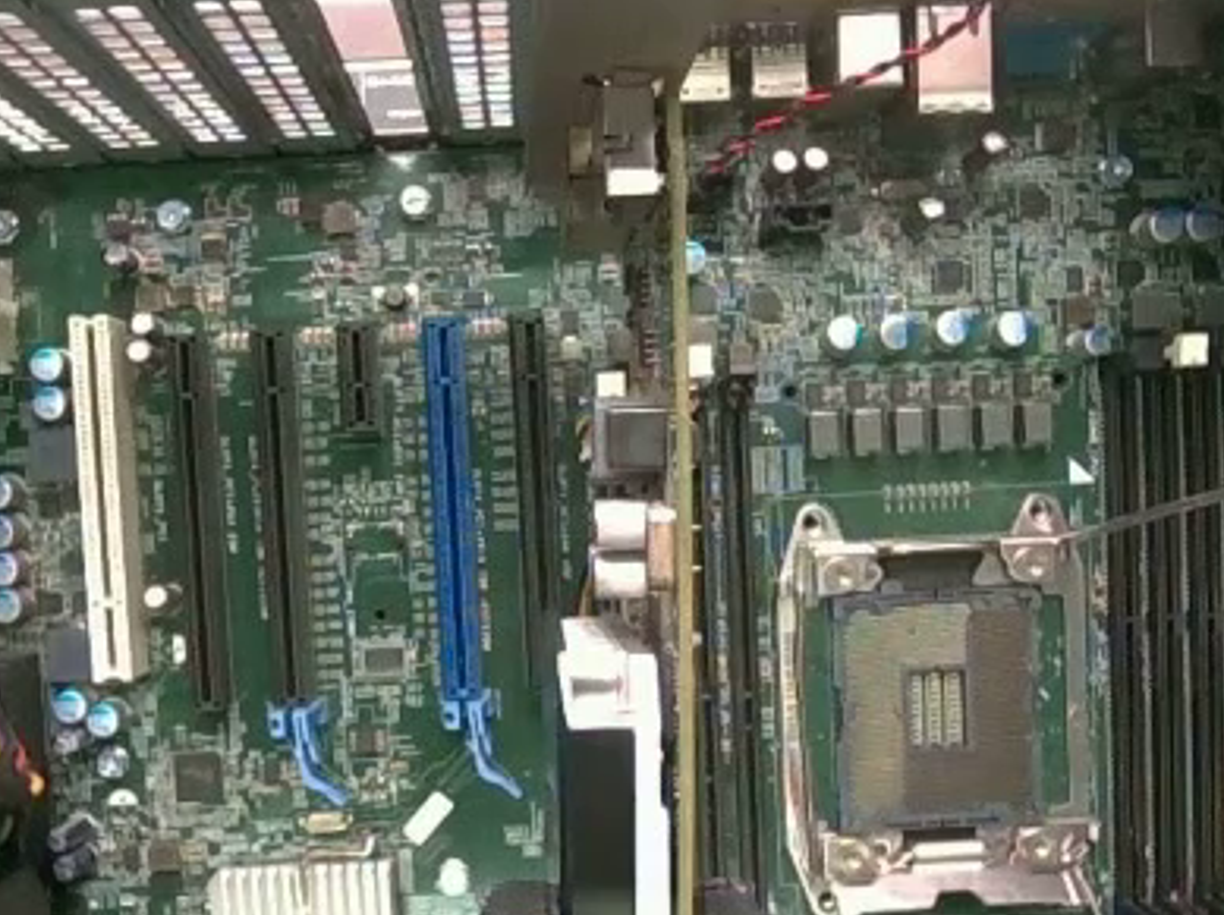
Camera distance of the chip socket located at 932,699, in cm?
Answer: around 30.6cm
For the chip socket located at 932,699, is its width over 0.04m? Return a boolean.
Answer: true
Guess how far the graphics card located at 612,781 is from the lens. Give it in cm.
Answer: around 13.0cm
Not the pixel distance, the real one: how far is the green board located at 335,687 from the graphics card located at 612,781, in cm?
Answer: around 18.4cm
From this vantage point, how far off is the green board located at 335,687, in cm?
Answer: around 30.4cm
